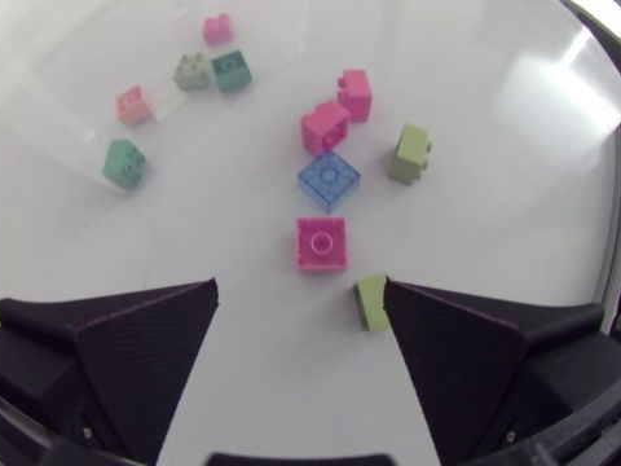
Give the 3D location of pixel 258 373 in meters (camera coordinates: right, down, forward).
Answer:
(-0.034, 0.094, 0.177)

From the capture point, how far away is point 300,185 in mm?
206

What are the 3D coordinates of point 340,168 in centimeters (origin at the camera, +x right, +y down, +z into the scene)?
(2.1, -4.4, 19.7)

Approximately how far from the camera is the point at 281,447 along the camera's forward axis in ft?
0.527

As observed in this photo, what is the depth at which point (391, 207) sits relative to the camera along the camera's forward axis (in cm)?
20.7

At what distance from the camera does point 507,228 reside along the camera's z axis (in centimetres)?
19.9

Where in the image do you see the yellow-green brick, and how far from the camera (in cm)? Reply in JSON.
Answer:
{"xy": [373, 300], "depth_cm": 15.9}

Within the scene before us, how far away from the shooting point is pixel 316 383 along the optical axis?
6.86 inches

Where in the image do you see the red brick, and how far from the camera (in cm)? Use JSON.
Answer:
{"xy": [321, 244], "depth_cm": 18.4}

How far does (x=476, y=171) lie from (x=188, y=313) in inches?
9.17

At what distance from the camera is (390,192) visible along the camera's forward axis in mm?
211

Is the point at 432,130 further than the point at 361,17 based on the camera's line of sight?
No

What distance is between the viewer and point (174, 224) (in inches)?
8.20

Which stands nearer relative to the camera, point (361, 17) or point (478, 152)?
point (478, 152)

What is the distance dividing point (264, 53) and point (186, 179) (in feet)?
0.433

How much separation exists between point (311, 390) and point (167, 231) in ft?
0.509

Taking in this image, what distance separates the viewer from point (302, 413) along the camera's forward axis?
16.8cm

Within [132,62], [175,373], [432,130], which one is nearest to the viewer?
[175,373]

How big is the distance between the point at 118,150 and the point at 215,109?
0.319 feet
